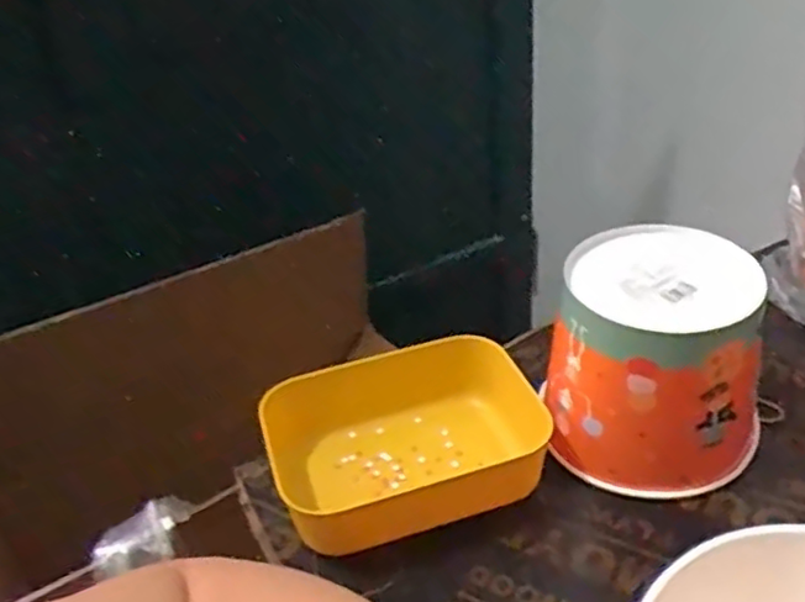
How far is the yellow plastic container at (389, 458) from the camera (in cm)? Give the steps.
Endpoints: (273, 483), (548, 410)
Real size ~ 20.8 cm
Size in pixels = sqrt((548 - 273)**2 + (483 - 410)**2) = 285 px
Focal length ~ 770 px
Distance from the camera = focal length * real size / size in pixels = 770 * 20.8 / 285 = 56.2 cm
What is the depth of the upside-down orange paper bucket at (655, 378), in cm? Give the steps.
Endpoints: (654, 223), (654, 499)
Real size ~ 19.7 cm
Size in pixels = 499 - 223 = 276 px
Distance from the camera = focal length * real size / size in pixels = 770 * 19.7 / 276 = 55.0 cm
